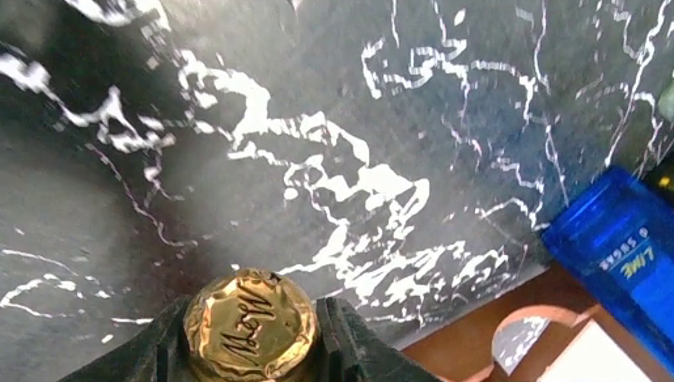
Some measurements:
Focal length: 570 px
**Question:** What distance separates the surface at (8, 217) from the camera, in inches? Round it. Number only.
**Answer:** 5

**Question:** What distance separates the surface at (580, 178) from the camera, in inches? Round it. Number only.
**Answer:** 12

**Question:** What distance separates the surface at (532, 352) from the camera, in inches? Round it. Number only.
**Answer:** 19

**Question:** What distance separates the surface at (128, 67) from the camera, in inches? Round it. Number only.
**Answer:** 5

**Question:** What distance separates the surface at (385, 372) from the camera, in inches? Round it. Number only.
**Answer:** 4

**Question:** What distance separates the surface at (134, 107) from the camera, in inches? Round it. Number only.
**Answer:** 5

